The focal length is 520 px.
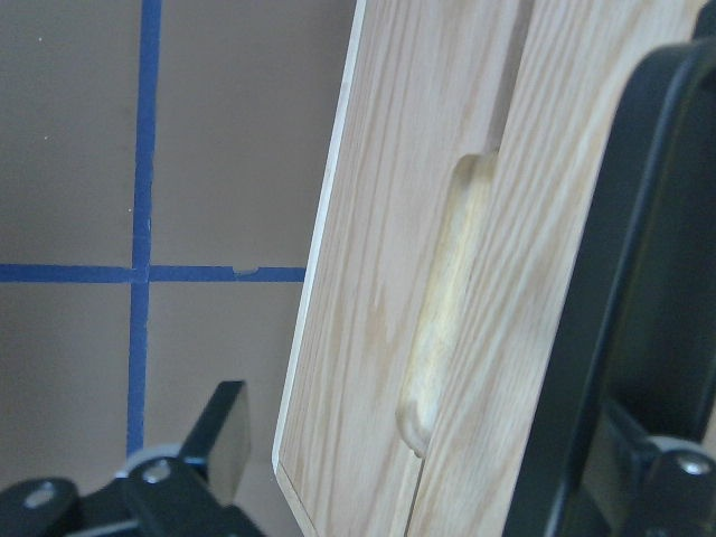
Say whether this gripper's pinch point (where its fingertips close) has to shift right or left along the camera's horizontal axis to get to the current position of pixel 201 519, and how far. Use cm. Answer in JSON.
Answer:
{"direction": "left", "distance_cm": 3.7}

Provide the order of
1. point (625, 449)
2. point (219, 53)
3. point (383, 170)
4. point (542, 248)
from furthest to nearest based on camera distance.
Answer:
point (219, 53) → point (383, 170) → point (542, 248) → point (625, 449)

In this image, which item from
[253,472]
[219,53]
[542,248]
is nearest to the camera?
[542,248]

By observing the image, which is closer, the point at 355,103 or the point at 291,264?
the point at 355,103

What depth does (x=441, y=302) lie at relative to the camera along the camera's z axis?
0.718 feet

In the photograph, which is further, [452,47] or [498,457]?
[452,47]

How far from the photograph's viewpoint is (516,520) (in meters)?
0.130

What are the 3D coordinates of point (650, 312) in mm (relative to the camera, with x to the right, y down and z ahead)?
(64, 10, 118)

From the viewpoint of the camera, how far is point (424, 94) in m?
0.241

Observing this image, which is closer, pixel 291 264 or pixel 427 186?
pixel 427 186

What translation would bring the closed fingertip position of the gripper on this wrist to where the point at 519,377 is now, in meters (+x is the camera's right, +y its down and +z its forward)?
(0.039, -0.002, 0.015)

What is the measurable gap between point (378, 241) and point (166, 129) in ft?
0.452

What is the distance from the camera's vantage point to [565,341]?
12.3 cm

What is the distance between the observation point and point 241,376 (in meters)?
0.348

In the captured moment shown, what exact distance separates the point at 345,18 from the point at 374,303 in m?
0.181

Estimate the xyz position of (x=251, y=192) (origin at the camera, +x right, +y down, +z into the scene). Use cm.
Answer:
(-7.1, -4.5, 32.2)

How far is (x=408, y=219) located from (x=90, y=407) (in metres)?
0.224

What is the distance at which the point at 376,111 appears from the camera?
28.0 cm

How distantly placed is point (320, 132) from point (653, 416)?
25.9 cm

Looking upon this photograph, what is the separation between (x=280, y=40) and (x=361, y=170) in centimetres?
9.5

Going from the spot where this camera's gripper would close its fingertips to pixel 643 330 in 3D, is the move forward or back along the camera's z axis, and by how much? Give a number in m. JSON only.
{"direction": "back", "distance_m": 0.041}

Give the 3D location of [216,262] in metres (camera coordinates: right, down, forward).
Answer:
(-0.093, -0.003, 0.323)

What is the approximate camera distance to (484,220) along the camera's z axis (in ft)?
0.640

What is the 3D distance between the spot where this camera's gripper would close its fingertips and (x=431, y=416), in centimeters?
6.6

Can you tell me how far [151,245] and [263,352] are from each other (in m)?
0.101

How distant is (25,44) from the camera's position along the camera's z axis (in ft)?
0.846

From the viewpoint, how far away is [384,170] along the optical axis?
0.878 feet
